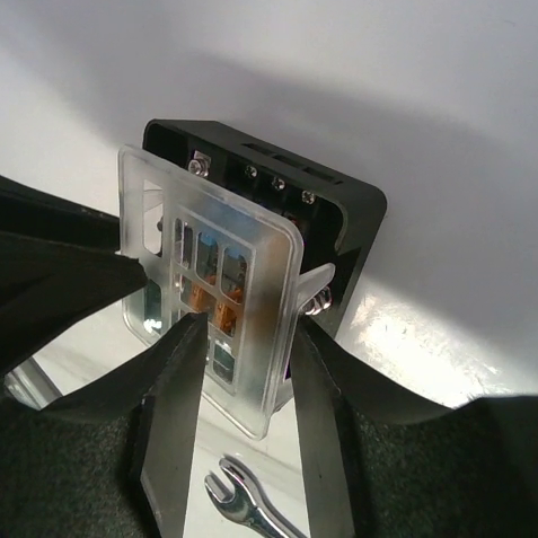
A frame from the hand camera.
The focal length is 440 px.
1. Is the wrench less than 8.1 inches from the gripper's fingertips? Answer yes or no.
yes
